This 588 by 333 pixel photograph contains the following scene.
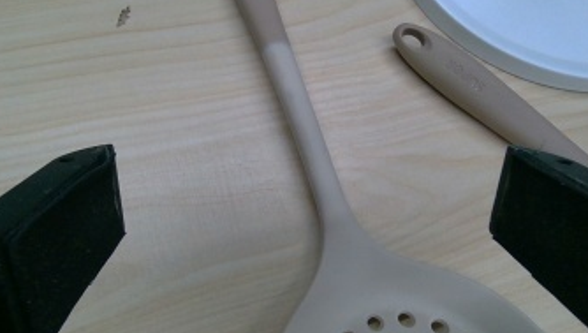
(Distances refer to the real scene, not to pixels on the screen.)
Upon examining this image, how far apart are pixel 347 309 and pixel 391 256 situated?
30mm

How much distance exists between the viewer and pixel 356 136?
0.660 ft

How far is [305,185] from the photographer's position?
18.8 cm

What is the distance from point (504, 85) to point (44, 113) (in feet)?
0.78

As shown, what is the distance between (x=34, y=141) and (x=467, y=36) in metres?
0.24

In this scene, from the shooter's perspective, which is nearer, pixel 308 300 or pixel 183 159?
pixel 308 300

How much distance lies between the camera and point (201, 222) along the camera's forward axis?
17.6cm

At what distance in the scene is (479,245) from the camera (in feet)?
0.61

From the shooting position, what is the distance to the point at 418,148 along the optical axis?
0.20m

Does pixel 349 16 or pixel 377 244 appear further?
pixel 349 16

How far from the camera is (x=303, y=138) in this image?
7.15 inches

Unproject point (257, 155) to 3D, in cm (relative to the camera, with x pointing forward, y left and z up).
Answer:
(19.1, 1.8, 0.5)

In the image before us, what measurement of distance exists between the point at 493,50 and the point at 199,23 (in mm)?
171

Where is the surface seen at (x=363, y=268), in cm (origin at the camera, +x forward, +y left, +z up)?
(16.8, -3.0, -4.4)

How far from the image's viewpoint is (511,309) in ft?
0.51

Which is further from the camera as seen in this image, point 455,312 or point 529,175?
point 455,312

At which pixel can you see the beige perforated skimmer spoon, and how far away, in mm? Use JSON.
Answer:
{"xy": [321, 203], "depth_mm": 175}

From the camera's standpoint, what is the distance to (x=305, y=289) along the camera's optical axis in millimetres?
170
